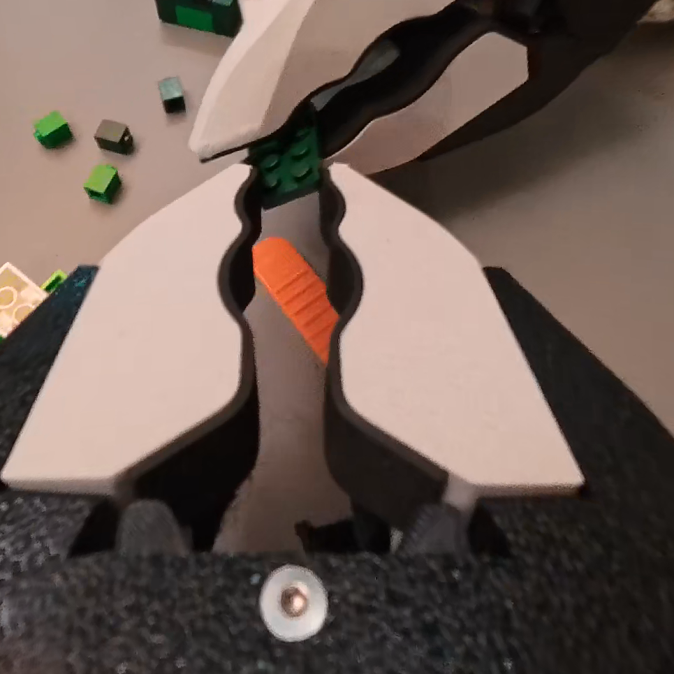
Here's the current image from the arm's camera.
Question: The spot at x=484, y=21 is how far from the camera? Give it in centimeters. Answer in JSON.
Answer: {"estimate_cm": 13.4}

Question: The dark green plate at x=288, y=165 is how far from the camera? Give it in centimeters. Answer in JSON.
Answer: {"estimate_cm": 13.2}

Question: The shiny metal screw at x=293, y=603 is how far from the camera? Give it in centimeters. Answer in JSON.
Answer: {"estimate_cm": 5.9}

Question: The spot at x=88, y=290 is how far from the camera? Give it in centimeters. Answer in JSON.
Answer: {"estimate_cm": 8.7}

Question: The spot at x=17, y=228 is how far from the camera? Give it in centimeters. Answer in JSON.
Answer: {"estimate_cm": 17.6}

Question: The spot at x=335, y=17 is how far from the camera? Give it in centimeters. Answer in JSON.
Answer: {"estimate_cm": 11.5}

